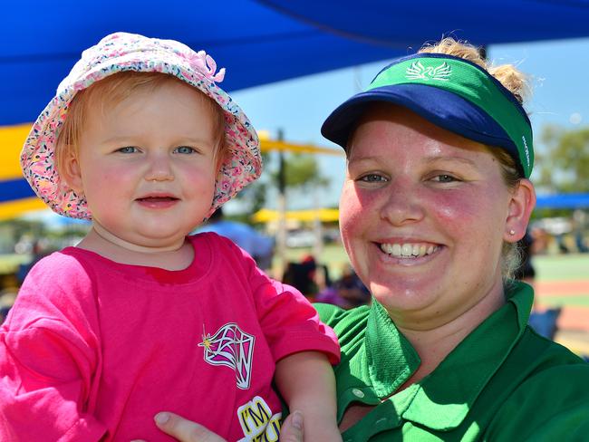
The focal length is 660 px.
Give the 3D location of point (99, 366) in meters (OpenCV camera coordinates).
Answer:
(-0.43, 0.32, 1.44)

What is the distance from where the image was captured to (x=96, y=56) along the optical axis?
163 cm

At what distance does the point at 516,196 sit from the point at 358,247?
0.45 m

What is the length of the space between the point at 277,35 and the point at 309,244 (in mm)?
45020

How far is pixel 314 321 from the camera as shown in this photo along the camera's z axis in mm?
1864

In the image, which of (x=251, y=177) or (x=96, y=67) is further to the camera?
(x=251, y=177)

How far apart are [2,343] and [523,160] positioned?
52.5 inches

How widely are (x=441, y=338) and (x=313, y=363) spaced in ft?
1.21

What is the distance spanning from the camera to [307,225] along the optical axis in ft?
207

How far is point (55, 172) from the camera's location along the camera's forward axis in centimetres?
178

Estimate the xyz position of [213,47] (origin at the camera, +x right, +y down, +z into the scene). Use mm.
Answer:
(-621, -1328, 5023)

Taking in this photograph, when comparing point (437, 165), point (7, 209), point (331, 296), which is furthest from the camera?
point (7, 209)

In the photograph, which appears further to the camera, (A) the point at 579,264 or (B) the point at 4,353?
(A) the point at 579,264

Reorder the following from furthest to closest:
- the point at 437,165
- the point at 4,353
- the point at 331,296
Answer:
the point at 331,296 → the point at 437,165 → the point at 4,353

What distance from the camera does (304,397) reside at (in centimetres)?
171

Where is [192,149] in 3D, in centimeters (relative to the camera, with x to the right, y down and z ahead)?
(-26, -18, 168)

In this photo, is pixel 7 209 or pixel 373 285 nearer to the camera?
pixel 373 285

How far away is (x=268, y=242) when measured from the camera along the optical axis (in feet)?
33.0

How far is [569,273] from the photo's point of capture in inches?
857

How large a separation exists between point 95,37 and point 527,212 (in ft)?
11.7

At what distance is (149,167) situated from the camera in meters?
1.57

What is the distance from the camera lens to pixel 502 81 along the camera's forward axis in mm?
1855

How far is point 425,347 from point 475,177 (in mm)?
510
